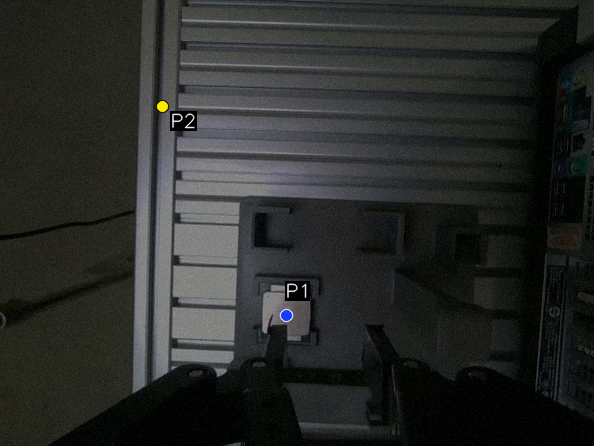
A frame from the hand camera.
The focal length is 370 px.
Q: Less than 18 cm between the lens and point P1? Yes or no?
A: No.
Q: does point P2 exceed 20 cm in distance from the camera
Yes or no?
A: Yes.
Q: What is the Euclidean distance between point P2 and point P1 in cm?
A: 22.2
